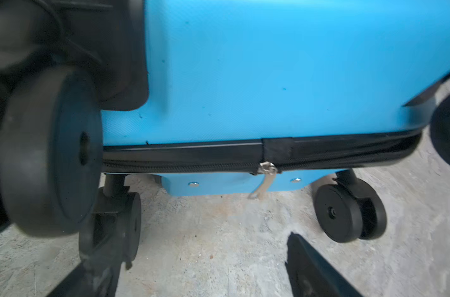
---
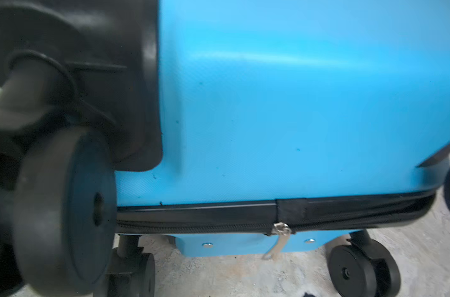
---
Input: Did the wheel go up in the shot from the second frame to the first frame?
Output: yes
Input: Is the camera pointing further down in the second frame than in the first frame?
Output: no
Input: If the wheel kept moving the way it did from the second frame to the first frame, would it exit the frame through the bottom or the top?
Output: the top
